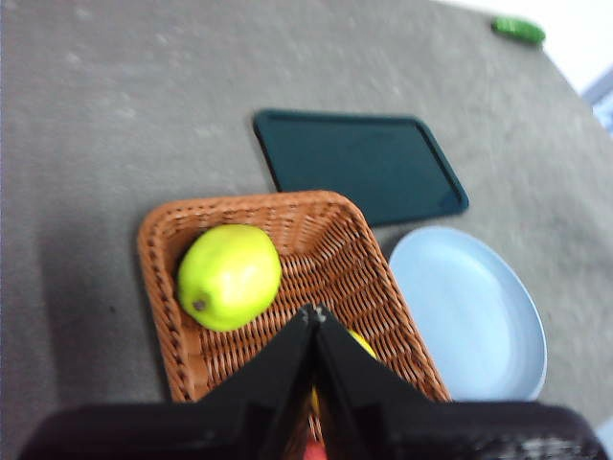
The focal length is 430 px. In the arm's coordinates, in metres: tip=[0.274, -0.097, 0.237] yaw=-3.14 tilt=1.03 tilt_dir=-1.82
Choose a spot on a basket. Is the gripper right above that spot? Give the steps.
Basket: pixel (330, 254)
Going straight down, the gripper lands at: (187, 447)
Gap right in the image ≈ 0.102 m
Gap up in the image ≈ 0.168 m
Image right, in the arm's axes = (cos(yaw), sin(yaw)) = (cos(-3.14), sin(-3.14)) = (-1.000, -0.002)
Image up, in the arm's axes = (-sin(yaw), cos(yaw)) = (0.002, -1.000)
Move = gap right * image right + gap up * image up = 0.102 * (-1.000, -0.002) + 0.168 * (0.002, -1.000) = (-0.102, -0.168) m
Goal = tip + move = (0.274, -0.097) + (-0.102, -0.168) = (0.172, -0.265) m
Length of the move = sqrt((-0.102)^2 + (-0.168)^2) = 0.197 m
Lined up (within 0.02 m)? 0.197 >= 0.02, so no
